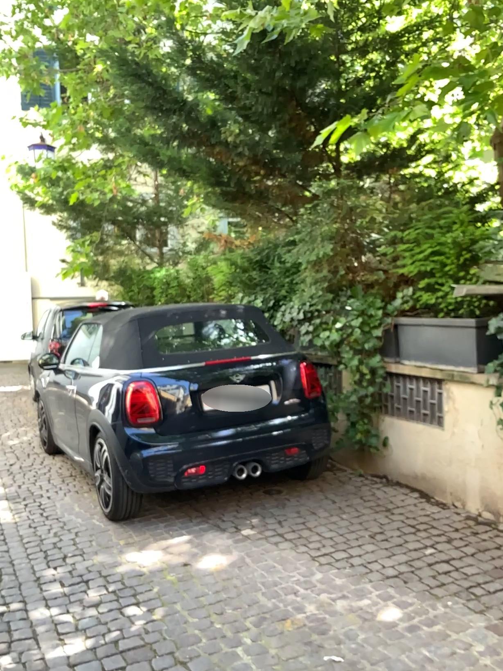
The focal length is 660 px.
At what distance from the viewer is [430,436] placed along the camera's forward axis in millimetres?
4583

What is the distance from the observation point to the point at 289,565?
11.6 feet

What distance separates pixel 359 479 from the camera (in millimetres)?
5000

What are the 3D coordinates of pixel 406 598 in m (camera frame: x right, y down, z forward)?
(0.72, 1.23, 3.10)

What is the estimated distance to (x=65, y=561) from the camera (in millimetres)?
3791

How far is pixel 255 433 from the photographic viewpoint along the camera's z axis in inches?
180

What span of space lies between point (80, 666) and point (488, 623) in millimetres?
1717

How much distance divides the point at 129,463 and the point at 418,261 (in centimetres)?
241

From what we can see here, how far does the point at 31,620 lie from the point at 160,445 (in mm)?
1343

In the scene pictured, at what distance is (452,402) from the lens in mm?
4377

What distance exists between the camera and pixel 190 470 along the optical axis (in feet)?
14.2

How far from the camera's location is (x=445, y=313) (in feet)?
14.8

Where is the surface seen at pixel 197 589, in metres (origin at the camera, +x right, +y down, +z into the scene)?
(-0.27, 1.27, 3.32)

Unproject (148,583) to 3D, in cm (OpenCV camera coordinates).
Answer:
(-53, 128, 343)

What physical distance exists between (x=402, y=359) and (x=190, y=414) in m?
1.61

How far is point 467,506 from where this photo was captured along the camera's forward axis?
430cm
